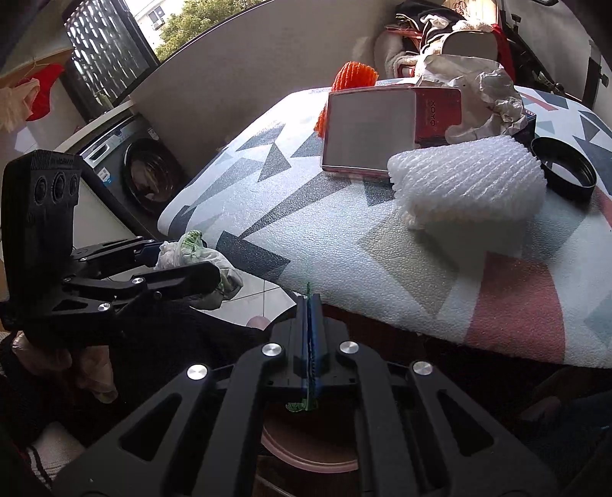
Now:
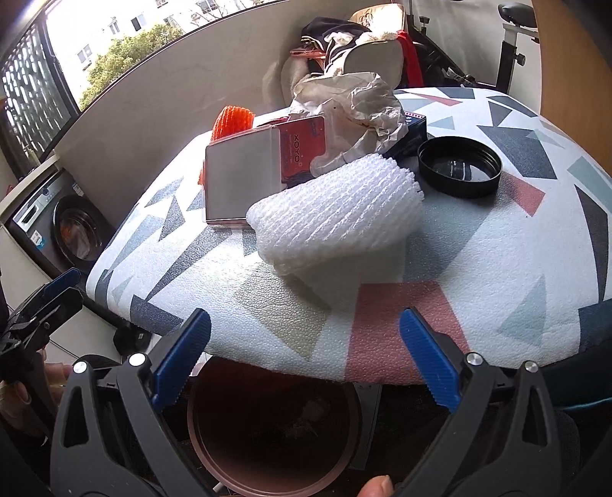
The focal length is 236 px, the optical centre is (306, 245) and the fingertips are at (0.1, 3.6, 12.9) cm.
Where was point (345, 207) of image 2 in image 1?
[493, 174]
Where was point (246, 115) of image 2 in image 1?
[371, 73]
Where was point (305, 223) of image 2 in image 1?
[459, 180]
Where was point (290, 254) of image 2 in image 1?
[440, 207]
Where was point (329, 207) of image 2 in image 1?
[480, 170]
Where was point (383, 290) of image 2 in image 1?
[505, 262]
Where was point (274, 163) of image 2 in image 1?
[410, 122]
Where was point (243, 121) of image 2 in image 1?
[368, 78]
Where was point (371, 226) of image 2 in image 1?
[512, 197]
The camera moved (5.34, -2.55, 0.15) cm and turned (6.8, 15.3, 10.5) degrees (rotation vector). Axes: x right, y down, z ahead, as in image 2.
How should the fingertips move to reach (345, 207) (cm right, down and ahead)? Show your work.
In image 1: (493, 174)
Lens distortion: too large to triangulate
Depth ≈ 14.2 cm
Right of the camera = (x - centre x) · depth / focal length = (345 - 306) · 14.2 / 236 = 2.3 cm
Down from the camera = (y - centre y) · depth / focal length = (207 - 245) · 14.2 / 236 = -2.3 cm
From the fingertips = (right, down, depth) - fingertips = (2.3, -2.3, 14.2) - (0.1, 3.6, 12.9) = (2.2, -5.9, 1.3) cm
Between the fingers? no
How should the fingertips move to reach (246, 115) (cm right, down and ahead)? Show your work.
In image 1: (371, 73)
Lens distortion: too large to triangulate
Depth ≈ 26.0 cm
Right of the camera ≈ -7.6 cm
Down from the camera ≈ -16.5 cm
From the fingertips = (right, down, depth) - fingertips = (-7.6, -16.5, 26.0) - (0.1, 3.6, 12.9) = (-7.7, -20.1, 13.1) cm
Between the fingers? no
